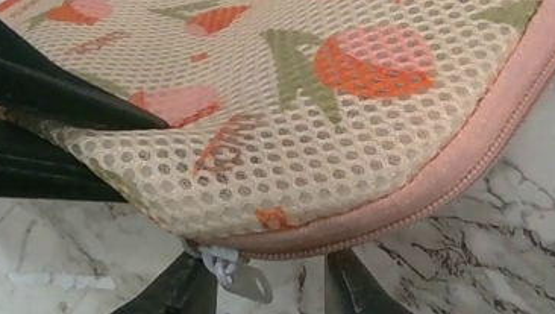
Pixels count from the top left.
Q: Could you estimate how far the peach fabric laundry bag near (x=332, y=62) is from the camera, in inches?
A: approx. 5.4 inches
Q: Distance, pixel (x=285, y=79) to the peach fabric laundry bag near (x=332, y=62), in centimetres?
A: approx. 1.0 centimetres
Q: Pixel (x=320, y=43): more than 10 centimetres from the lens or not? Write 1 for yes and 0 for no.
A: 1
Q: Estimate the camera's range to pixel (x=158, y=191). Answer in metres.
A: approx. 0.123 metres
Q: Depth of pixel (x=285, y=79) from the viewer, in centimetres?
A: approx. 13.9 centimetres
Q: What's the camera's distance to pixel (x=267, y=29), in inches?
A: approx. 6.4 inches
